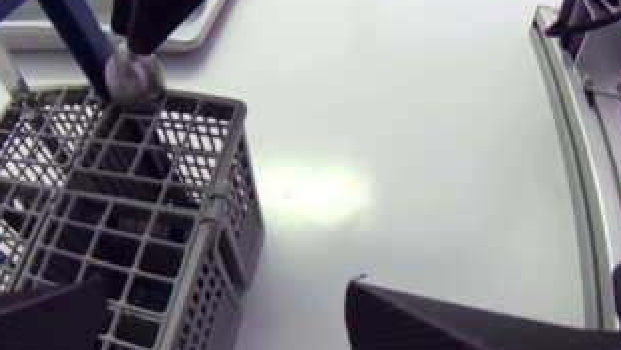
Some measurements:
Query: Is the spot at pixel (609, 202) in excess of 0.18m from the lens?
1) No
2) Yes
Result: 2
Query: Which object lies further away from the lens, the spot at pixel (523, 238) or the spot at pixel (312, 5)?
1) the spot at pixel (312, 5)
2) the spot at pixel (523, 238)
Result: 1
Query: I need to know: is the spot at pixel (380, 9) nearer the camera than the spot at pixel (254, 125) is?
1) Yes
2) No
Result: 2
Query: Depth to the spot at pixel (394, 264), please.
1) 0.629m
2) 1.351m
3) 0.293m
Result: 3
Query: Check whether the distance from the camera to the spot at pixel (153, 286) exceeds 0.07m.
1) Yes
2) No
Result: 1
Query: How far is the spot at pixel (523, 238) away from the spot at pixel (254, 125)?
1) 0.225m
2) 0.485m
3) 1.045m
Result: 1
